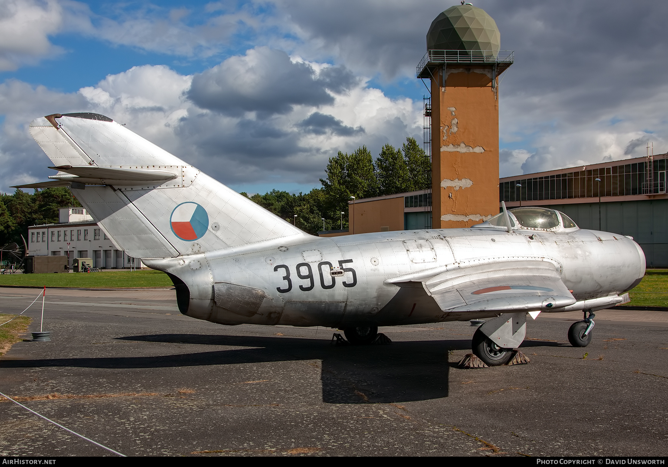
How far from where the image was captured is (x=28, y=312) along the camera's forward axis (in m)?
18.9

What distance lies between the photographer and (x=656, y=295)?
2130 cm

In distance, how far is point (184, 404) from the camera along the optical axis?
6.56 meters

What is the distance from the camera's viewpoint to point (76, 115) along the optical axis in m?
8.23

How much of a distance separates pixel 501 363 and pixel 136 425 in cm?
618

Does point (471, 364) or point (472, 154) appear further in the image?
point (472, 154)

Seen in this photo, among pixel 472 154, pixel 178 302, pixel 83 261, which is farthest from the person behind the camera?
pixel 83 261

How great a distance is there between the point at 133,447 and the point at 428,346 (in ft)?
23.7

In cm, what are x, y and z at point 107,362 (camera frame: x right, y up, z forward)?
(-436, -249, 940)

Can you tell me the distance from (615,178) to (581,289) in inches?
1850

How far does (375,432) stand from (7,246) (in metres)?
89.9

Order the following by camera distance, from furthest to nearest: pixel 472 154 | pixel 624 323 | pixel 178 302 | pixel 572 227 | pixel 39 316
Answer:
pixel 472 154, pixel 39 316, pixel 624 323, pixel 572 227, pixel 178 302

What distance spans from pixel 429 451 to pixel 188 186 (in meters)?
5.96

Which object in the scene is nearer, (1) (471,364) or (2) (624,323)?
(1) (471,364)

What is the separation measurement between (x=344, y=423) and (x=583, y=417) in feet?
9.49

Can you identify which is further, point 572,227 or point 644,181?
point 644,181

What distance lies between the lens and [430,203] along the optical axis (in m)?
56.4

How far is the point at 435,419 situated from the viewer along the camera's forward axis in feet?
19.3

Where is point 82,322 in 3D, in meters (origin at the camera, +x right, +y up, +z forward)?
(-7.90, -2.81, 15.36)

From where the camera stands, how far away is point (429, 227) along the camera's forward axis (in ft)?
177

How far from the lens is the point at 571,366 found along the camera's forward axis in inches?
343

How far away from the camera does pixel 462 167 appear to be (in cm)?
3841

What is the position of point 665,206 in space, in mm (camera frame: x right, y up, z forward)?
(32762, 2716, 48344)
